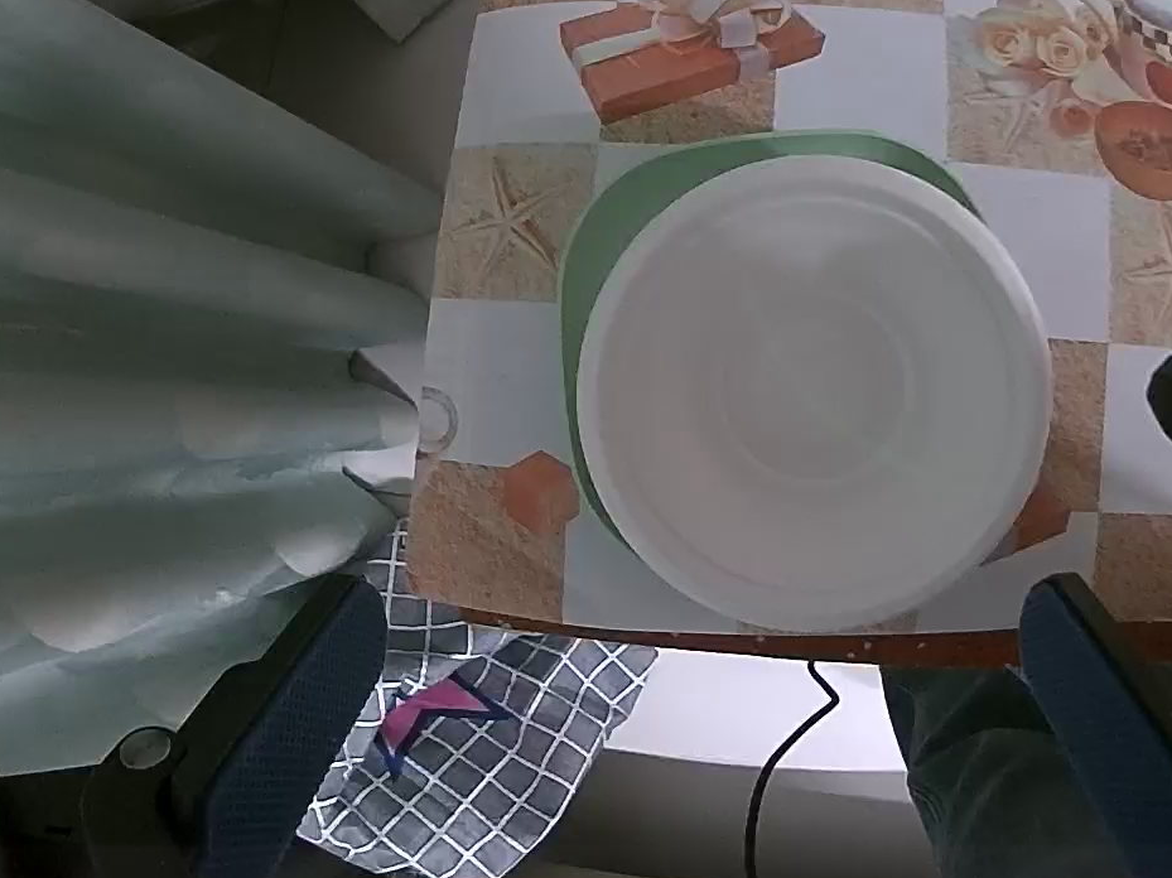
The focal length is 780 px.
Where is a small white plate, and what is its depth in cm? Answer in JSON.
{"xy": [815, 360], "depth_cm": 24.4}
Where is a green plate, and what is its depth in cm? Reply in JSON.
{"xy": [611, 223], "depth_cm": 22.2}
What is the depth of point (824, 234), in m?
0.205
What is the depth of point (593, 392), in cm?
20.1
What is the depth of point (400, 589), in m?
0.652
